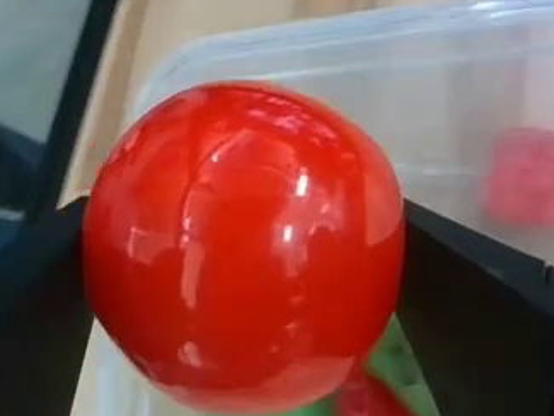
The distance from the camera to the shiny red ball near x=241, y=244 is 8 cm.
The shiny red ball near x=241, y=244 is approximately 5 cm in width.
